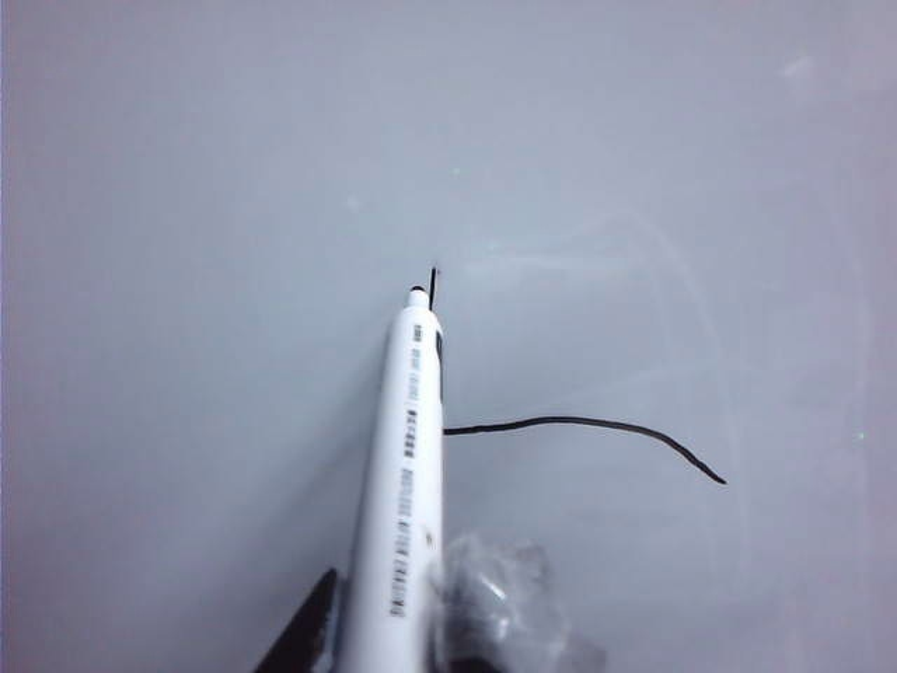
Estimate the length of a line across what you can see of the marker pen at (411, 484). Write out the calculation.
Real size ≈ 1.3 cm
Edges: (366, 478), (442, 489)
Size in the image = √((442 − 366)² + (489 − 478)²) = 77 px
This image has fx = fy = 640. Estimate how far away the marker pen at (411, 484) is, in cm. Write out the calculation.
Depth = focal length × real size ÷ size in the image = 640 × 1.3 ÷ 77 = 10.8 cm
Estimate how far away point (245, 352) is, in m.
0.22
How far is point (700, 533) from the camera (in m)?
0.19
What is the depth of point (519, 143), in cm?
16.8
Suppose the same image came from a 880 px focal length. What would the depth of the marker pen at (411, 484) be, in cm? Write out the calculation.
Depth = focal length × real size ÷ size in the image = 880 × 1.3 ÷ 77 = 14.9 cm
